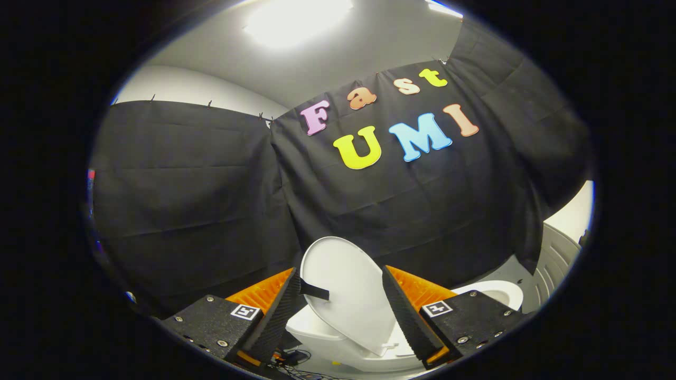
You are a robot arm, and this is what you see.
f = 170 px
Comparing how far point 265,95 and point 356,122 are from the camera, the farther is point 265,95.
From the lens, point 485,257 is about 33.0 inches away.
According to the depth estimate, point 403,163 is 39.3 inches from the camera.
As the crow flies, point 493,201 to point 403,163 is 27.0 inches.
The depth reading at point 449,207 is 36.2 inches.
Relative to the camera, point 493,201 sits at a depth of 32.0 inches.
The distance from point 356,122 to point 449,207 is 34.6 inches.
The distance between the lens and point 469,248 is 34.6 inches.
